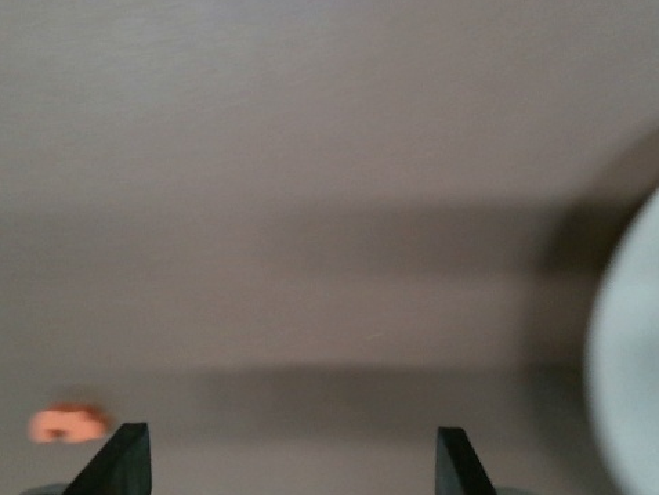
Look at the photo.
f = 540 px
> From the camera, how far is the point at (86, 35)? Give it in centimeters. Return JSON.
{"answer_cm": 21.0}
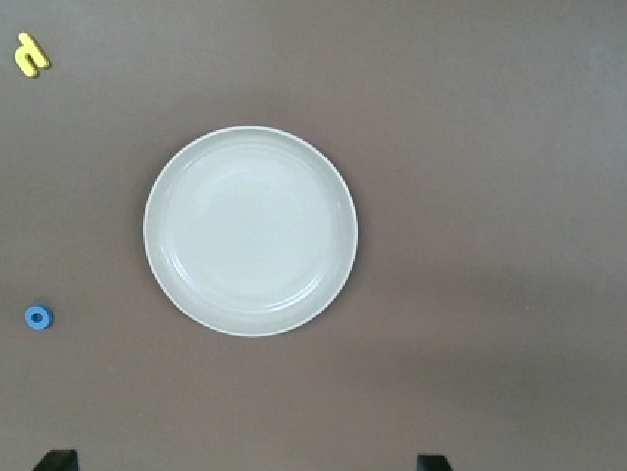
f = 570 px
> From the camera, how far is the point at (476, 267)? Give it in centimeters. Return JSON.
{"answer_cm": 56.3}
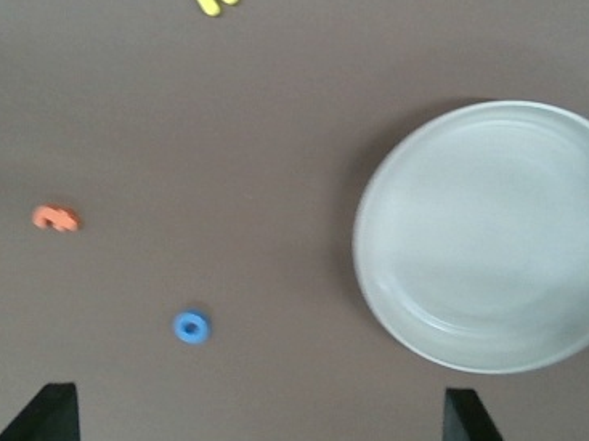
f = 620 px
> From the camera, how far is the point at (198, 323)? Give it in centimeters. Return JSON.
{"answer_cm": 48.0}
